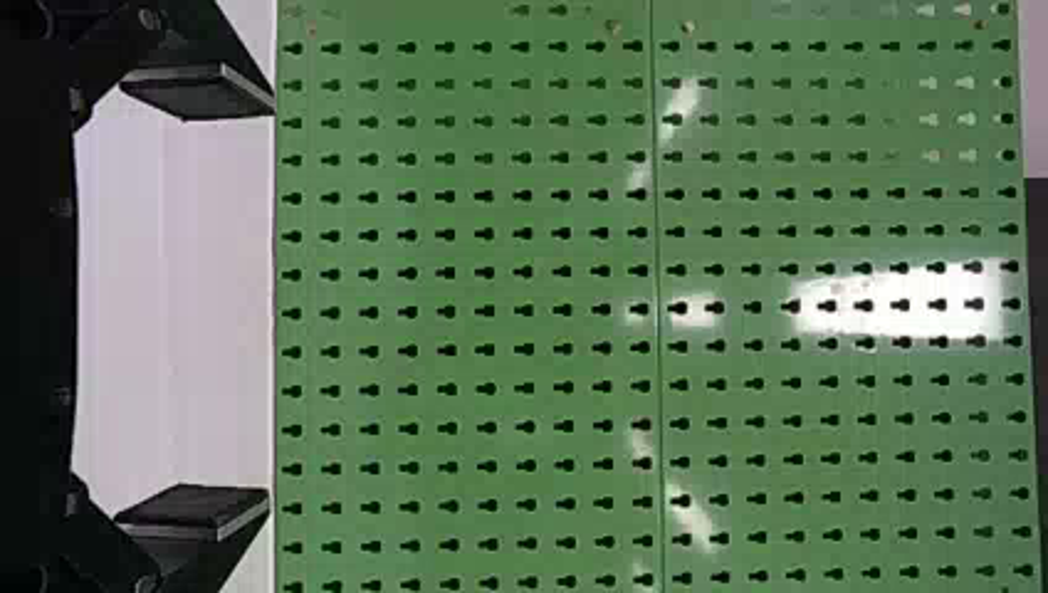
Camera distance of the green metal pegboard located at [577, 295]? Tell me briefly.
Depth: 27.6 in.
